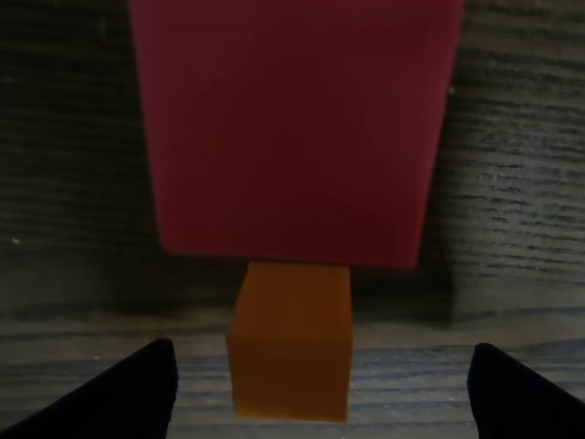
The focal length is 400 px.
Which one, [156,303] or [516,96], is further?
[156,303]

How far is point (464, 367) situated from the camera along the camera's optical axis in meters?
0.111

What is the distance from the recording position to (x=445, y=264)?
0.097 meters

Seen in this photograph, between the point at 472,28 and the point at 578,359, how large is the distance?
9.5cm

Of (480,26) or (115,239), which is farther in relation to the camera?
(115,239)

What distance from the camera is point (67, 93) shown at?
8.8cm

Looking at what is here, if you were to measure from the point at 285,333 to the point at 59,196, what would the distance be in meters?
0.065

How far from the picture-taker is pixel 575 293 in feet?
0.318

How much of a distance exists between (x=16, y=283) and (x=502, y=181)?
0.419ft

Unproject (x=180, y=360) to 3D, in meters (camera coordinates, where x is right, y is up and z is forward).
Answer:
(-0.033, -0.042, 0.119)

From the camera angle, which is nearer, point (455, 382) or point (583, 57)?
point (583, 57)

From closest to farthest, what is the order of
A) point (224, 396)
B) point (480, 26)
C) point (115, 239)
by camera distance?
point (480, 26) < point (115, 239) < point (224, 396)

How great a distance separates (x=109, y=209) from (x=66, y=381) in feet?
0.215

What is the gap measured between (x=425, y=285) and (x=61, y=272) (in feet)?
0.316

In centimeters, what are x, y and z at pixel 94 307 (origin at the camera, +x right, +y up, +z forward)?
(-5.5, -2.5, 11.3)

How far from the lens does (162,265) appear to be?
0.343 ft

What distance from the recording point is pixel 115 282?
0.356 ft

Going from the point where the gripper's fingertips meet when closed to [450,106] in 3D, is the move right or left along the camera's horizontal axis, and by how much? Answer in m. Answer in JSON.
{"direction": "right", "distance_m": 0.027}

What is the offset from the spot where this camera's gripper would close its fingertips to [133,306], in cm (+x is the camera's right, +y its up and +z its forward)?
(-5.0, 1.2, 1.5)

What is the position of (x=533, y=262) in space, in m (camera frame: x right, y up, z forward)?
(0.060, -0.011, 0.094)

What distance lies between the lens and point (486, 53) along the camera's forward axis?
76mm

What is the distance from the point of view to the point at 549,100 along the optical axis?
0.256ft

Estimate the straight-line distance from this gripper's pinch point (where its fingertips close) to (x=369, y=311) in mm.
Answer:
20

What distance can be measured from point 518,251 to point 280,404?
6.7 cm

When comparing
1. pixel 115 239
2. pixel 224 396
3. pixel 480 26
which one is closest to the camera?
pixel 480 26

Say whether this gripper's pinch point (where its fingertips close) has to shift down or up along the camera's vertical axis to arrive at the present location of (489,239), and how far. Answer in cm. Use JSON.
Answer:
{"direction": "up", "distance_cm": 3.1}

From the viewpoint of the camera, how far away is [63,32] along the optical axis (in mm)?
82
